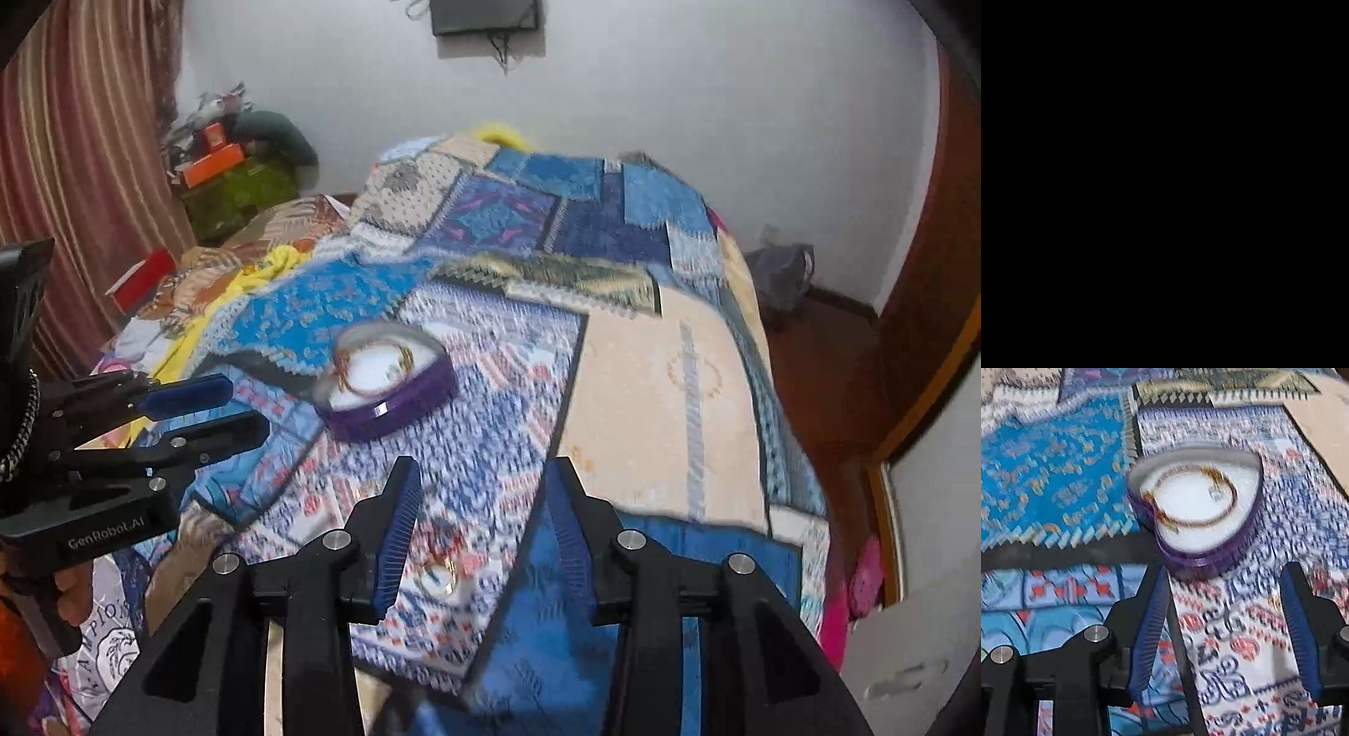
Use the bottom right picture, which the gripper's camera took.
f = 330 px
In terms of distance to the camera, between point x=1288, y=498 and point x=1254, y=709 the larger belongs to point x=1288, y=498.
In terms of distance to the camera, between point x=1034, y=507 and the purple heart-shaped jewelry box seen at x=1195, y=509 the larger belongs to point x=1034, y=507.
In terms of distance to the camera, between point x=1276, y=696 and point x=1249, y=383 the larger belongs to point x=1249, y=383.
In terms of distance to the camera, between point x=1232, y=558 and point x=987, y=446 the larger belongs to point x=987, y=446.
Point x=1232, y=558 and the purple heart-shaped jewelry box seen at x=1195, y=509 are 4 cm apart.
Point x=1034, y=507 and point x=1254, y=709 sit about 22 cm from each other.
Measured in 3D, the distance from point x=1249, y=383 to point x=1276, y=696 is 35 cm.
